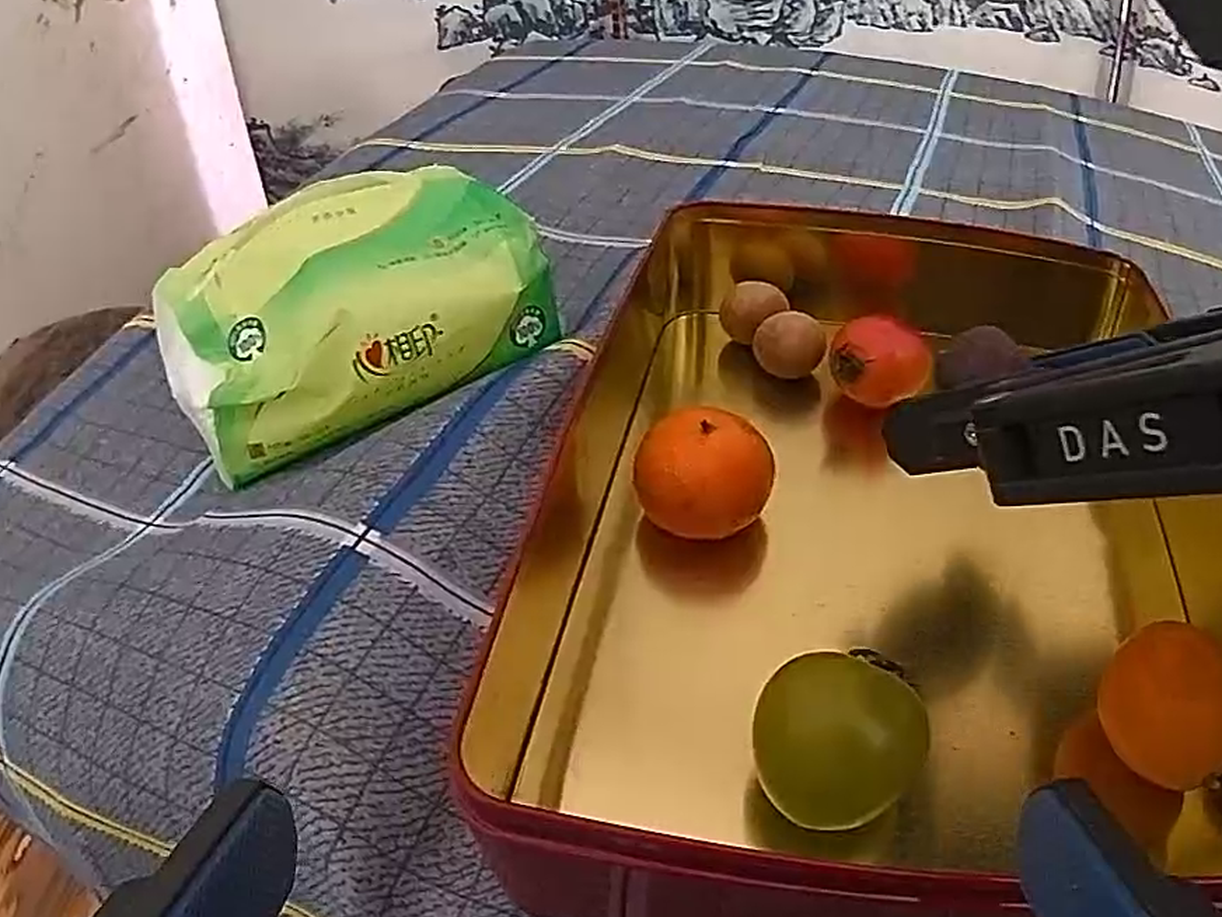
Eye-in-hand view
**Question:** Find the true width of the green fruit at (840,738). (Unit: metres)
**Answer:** 0.037

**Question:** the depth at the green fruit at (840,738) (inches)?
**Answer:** 6.5

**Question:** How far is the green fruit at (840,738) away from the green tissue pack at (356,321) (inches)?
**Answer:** 7.7

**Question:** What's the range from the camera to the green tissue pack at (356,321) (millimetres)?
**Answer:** 260

